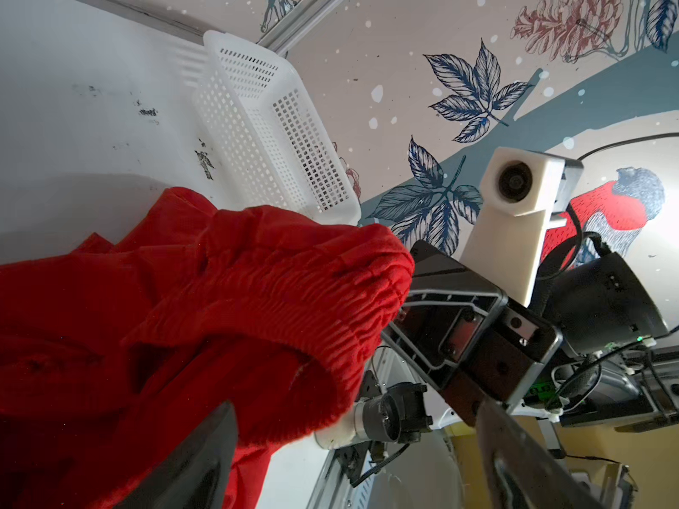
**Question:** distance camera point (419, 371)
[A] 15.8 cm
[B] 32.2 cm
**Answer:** [A] 15.8 cm

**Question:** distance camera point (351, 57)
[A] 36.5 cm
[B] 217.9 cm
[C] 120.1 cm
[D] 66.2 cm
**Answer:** [D] 66.2 cm

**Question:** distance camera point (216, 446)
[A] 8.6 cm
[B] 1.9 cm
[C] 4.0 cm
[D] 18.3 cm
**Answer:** [A] 8.6 cm

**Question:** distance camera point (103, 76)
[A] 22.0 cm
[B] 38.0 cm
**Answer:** [B] 38.0 cm

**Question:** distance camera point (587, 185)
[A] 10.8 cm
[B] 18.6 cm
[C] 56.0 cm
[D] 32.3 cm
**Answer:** [C] 56.0 cm

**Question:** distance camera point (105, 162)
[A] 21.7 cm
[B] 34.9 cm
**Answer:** [B] 34.9 cm

